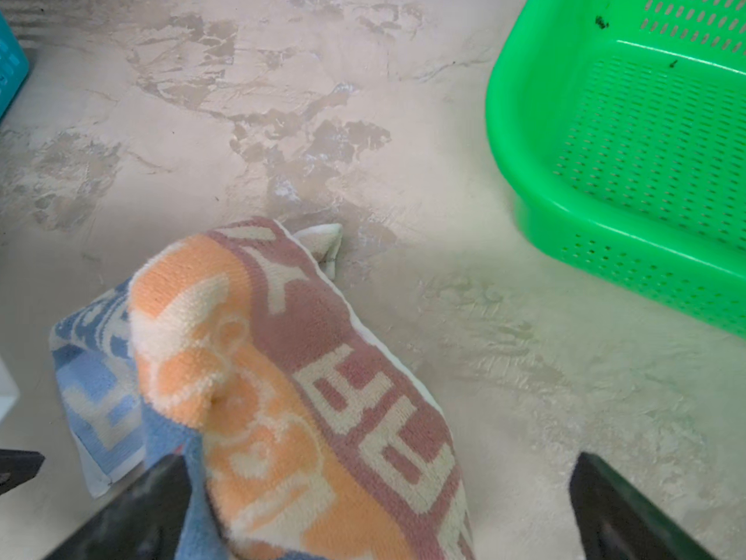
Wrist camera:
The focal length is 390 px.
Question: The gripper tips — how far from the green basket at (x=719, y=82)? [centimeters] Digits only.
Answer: 37.2

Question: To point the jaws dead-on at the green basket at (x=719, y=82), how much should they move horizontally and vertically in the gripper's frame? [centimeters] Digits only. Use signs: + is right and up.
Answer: 26.0, 6.5

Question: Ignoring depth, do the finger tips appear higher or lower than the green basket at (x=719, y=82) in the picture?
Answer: lower

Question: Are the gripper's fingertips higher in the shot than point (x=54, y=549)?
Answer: yes

